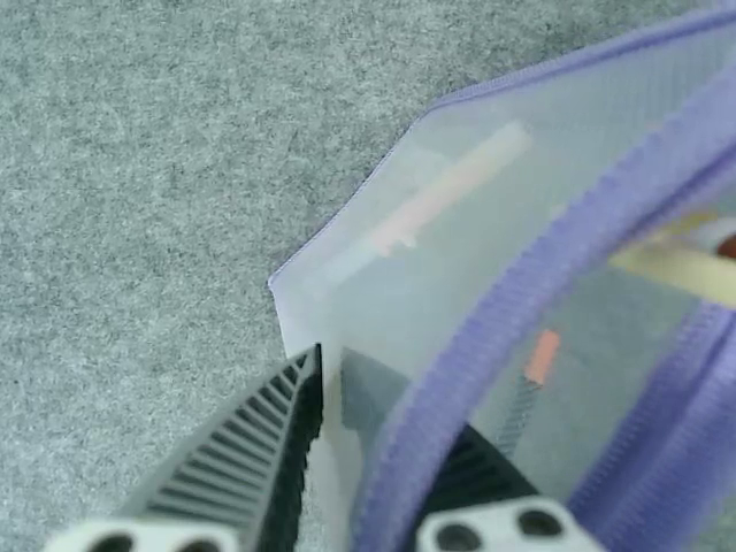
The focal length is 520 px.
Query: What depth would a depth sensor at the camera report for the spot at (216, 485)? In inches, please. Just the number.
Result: 3.3
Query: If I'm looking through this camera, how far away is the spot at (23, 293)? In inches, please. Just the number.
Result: 11.1
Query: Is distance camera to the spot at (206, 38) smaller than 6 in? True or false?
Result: false
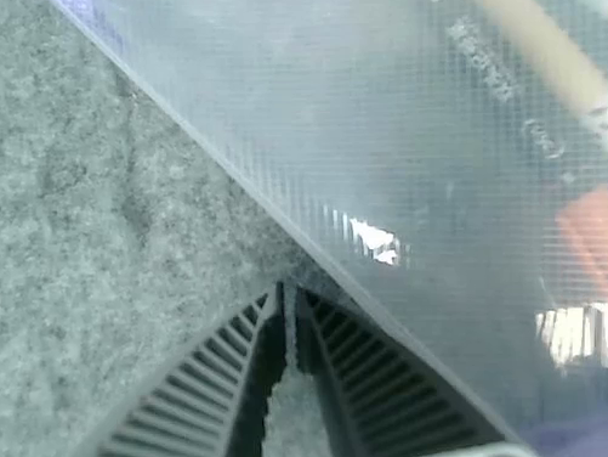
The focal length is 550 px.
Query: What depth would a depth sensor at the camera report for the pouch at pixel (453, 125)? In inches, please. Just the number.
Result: 5.3
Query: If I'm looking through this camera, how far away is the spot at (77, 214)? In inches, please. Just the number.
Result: 5.8
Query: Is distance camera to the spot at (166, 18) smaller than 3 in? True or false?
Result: false
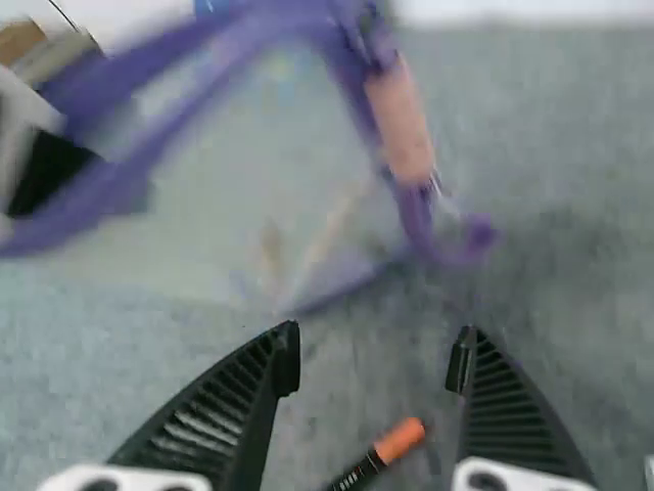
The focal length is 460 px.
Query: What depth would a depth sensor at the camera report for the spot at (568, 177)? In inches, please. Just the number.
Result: 11.8
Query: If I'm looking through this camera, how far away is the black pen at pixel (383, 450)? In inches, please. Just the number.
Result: 9.0
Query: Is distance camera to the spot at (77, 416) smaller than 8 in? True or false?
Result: false
